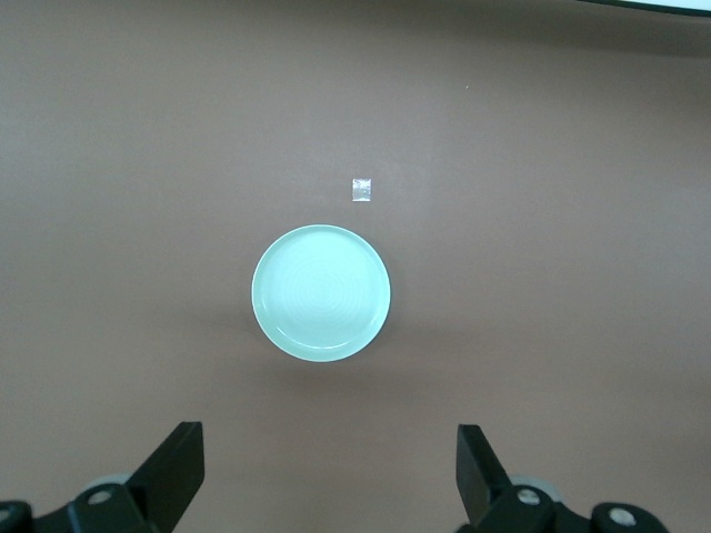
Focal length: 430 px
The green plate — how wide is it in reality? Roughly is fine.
18 centimetres wide.
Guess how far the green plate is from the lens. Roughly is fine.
That's 59 centimetres.
